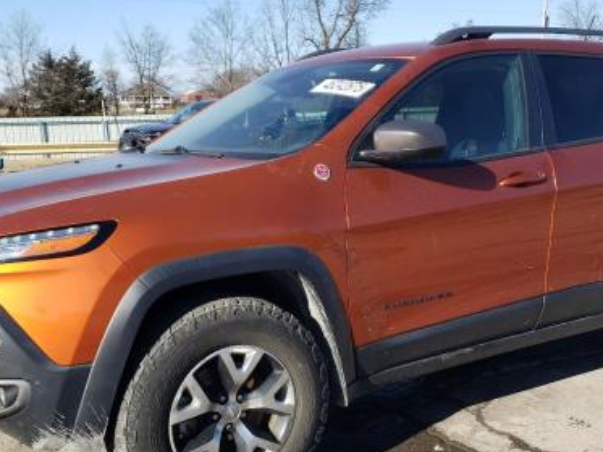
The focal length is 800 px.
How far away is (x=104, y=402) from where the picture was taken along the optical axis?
2.66m

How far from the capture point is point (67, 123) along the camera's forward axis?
126ft

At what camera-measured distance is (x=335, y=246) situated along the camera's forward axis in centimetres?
306

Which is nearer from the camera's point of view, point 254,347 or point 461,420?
point 254,347

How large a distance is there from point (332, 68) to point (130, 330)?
1.82 metres

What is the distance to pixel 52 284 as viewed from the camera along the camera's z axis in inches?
102

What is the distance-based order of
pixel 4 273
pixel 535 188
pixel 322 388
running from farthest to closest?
1. pixel 535 188
2. pixel 322 388
3. pixel 4 273

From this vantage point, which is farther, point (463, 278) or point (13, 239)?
point (463, 278)

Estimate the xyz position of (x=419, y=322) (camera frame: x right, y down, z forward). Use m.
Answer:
(0.50, 0.40, 3.32)

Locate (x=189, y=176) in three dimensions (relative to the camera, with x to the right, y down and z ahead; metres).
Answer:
(-0.41, -0.18, 2.99)

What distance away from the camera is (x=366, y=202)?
3.15 meters

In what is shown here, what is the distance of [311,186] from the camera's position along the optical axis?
3.07 meters

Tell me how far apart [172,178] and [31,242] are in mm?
582

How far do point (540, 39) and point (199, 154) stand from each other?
1826 millimetres

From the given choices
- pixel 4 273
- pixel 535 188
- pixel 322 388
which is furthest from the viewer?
pixel 535 188

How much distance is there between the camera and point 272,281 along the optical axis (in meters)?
3.08

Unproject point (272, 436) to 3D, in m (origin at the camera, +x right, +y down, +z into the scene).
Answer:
(-0.11, 0.80, 2.98)

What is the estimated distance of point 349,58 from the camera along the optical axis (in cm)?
397

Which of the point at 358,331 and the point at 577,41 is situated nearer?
the point at 358,331

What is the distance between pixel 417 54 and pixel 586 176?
3.36 ft

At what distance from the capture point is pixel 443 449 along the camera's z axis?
138 inches

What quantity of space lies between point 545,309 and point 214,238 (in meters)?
1.77

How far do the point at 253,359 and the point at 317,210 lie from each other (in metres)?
0.62
